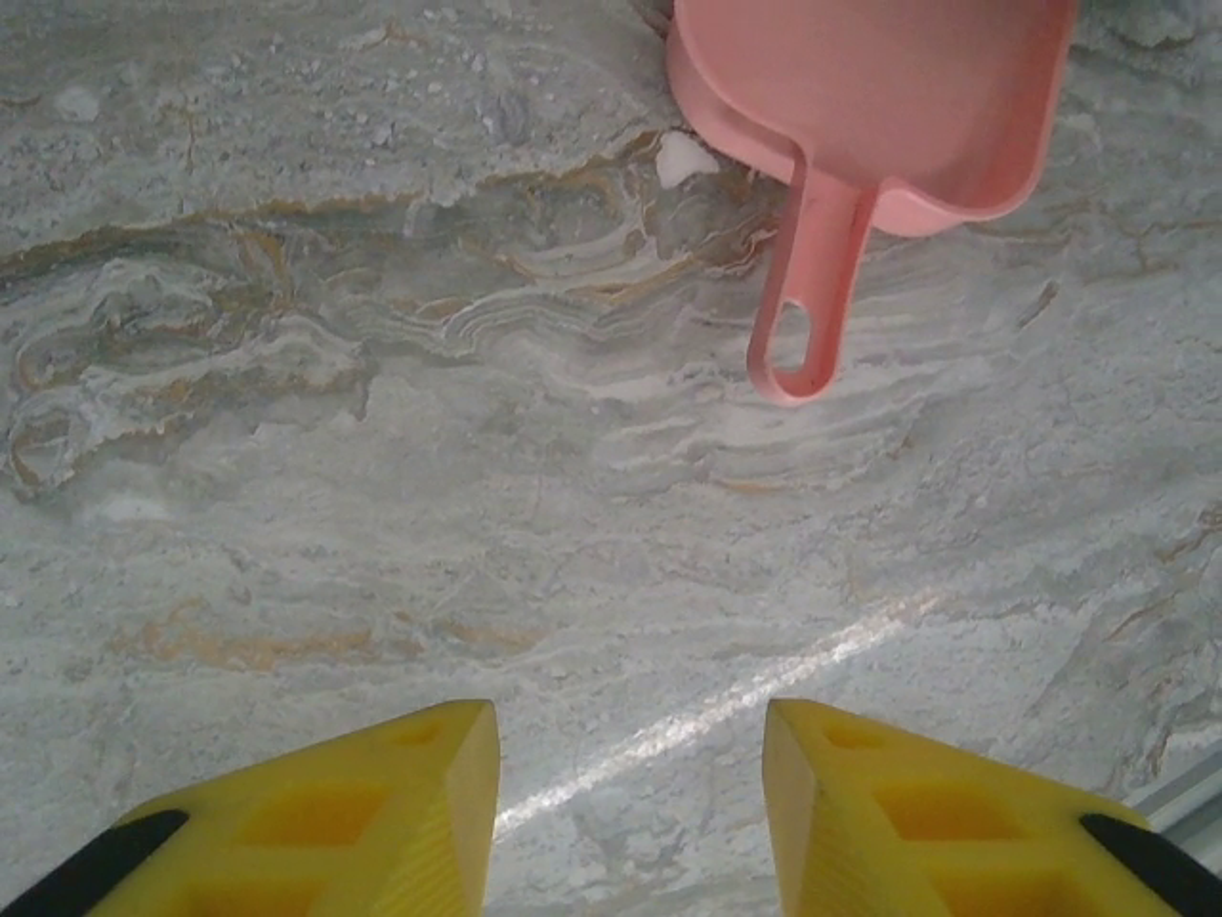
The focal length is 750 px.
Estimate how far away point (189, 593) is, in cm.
21.8
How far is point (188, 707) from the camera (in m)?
0.218
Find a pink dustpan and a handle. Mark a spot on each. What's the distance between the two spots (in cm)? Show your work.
Pink dustpan: at (902, 113), depth ≈ 26.8 cm
Handle: at (825, 224), depth ≈ 23.3 cm
Difference across the image ≈ 6.4 cm
Depth difference = 26.8 - 23.3 = 3.5 cm
Total distance = √(difference across the image² + depth difference²) = √(6.4² + 3.5²) = 7.3 cm
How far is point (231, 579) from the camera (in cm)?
22.1
